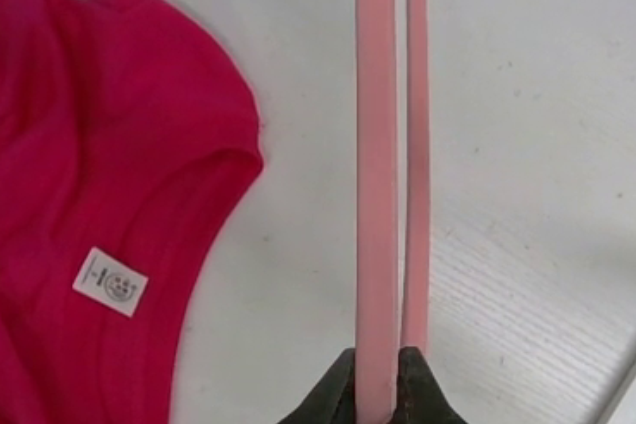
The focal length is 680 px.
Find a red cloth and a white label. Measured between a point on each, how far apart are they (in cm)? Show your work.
Red cloth: at (38, 126), depth: about 34.7 cm
White label: at (107, 281), depth: about 35.7 cm
Difference in the image plane: about 8.6 cm
Depth difference = 35.7 - 34.7 = 1.0 cm
Straight-line distance = sqrt(difference in the image plane^2 + depth difference^2) = sqrt(8.6^2 + 1.0^2) = 8.7 cm
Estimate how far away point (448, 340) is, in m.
0.374
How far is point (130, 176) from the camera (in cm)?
36.3
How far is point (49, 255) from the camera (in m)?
0.352
